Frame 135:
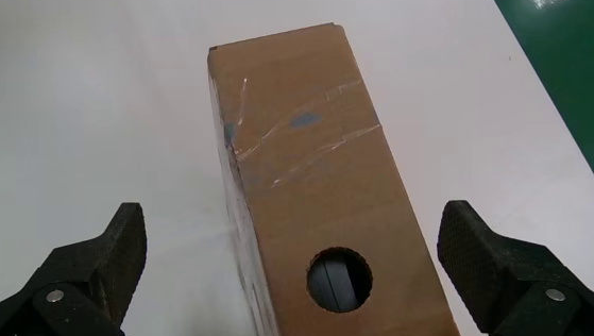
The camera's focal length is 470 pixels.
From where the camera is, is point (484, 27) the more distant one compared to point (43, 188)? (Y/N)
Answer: Y
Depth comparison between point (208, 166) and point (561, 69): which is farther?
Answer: point (561, 69)
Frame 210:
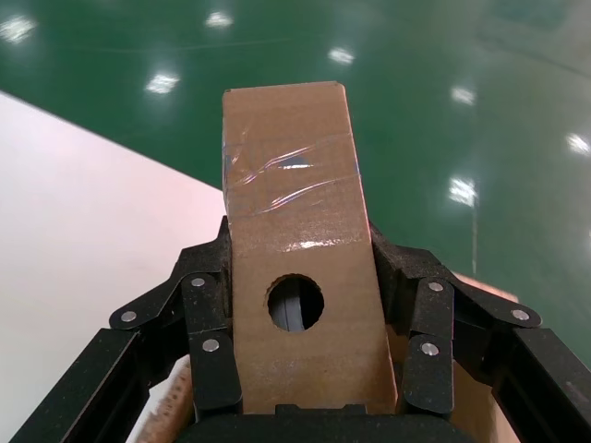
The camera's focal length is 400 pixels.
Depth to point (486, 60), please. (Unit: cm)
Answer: approx. 210.9 cm
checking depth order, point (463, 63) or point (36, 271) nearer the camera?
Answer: point (36, 271)
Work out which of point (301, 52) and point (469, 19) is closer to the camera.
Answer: point (301, 52)
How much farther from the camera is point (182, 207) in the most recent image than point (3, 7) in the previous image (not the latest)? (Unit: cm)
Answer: 25.3 cm
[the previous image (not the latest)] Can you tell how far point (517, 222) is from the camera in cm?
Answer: approx. 39.9 cm
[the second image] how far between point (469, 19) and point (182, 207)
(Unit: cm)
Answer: approx. 215.9 cm
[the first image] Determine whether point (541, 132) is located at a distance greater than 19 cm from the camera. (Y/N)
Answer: Y
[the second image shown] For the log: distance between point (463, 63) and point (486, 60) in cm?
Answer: approx. 11.7 cm
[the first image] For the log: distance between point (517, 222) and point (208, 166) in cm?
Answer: approx. 26.4 cm
